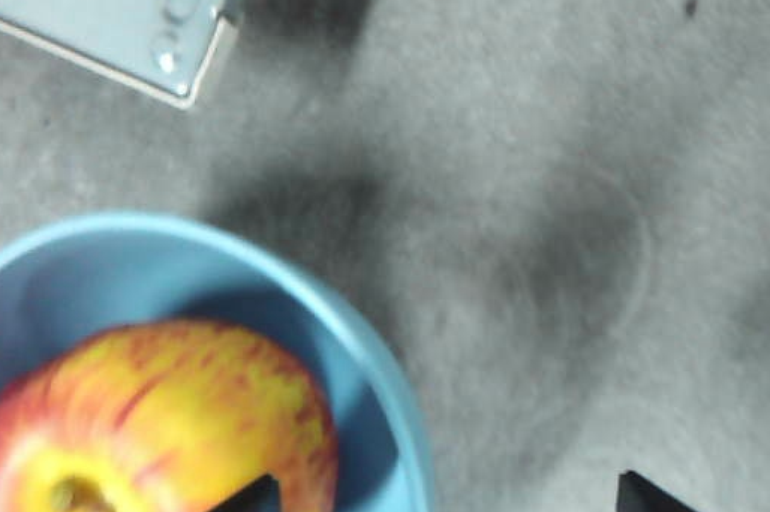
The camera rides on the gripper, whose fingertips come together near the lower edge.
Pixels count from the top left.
Q1. Before grasping the apple, should you move the gripper right? Reply YES or NO.
A1. NO.

Q2. What depth does the camera see the apple at? Roughly is fine.
A2. 5 inches.

